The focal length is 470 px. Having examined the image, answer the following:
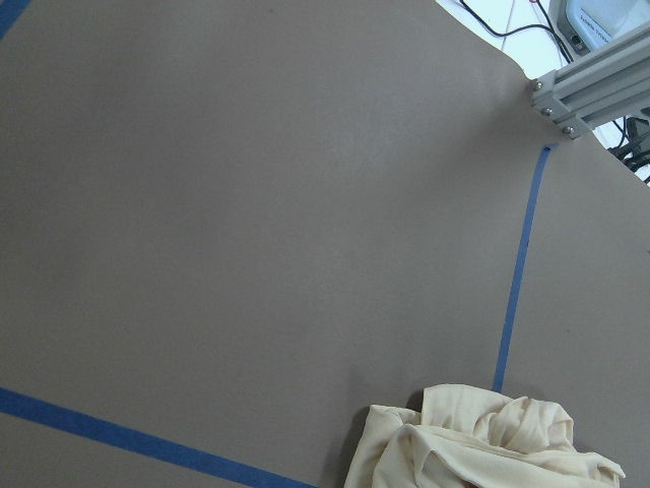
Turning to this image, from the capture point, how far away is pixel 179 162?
0.278 m

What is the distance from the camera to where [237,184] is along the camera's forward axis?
0.293 metres

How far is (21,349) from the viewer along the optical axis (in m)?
0.225

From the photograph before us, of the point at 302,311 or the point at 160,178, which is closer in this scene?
the point at 160,178

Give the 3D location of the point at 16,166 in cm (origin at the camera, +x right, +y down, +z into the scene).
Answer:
(-15.5, -4.1, 23.7)

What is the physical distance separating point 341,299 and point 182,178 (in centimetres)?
12.7

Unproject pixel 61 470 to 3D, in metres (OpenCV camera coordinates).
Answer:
(-0.126, 0.106, 0.224)

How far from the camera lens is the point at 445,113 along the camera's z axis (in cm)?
39.3

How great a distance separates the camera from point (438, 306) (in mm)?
354

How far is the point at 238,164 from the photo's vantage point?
0.296 m

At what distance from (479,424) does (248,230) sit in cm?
20.8

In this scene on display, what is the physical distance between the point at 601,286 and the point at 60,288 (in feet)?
1.504

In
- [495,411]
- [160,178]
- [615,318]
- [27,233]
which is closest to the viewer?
[27,233]

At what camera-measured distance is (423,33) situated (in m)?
0.396

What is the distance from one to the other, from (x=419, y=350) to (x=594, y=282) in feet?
0.742

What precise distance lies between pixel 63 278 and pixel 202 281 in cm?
7.0

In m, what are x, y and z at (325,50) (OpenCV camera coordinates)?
(0.000, -0.143, 0.344)

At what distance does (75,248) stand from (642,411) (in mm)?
511

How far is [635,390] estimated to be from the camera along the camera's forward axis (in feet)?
1.496

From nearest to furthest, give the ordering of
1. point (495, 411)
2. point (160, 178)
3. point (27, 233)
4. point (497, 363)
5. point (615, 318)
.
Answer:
point (27, 233) < point (160, 178) < point (495, 411) < point (497, 363) < point (615, 318)

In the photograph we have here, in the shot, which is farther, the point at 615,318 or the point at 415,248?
the point at 615,318

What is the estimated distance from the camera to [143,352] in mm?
250

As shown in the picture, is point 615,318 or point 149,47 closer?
point 149,47
